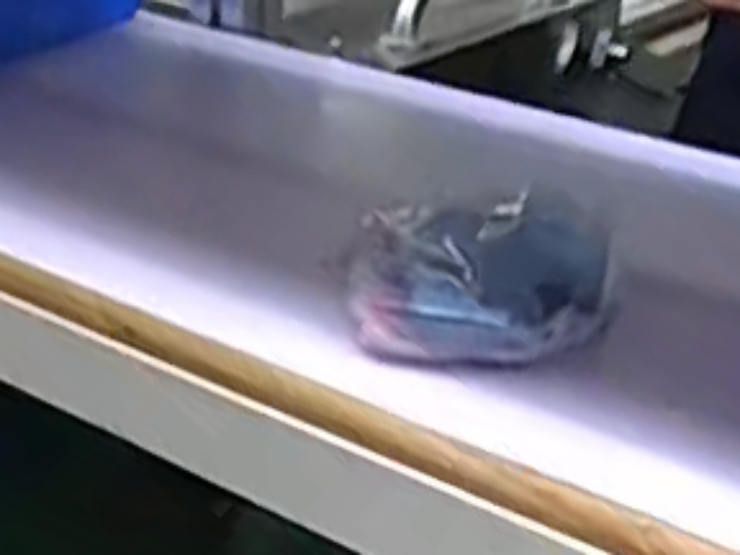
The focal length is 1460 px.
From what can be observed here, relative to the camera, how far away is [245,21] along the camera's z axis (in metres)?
0.856

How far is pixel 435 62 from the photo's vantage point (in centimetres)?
139.2

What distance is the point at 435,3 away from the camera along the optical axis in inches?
54.67

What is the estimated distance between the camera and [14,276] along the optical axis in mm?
536

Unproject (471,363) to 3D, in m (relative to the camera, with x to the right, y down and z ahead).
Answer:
(0.032, 0.028, 0.469)

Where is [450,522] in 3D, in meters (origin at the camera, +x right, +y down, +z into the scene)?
(0.052, 0.159, 0.944)

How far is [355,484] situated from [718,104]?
80.7cm

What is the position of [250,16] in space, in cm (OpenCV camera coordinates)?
(-7.0, -15.2, 85.9)

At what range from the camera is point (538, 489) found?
419 millimetres

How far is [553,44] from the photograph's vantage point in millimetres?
1550

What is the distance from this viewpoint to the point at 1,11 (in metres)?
0.776

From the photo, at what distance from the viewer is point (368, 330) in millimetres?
478

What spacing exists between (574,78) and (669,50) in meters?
0.236

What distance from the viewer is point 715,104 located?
61.48 inches
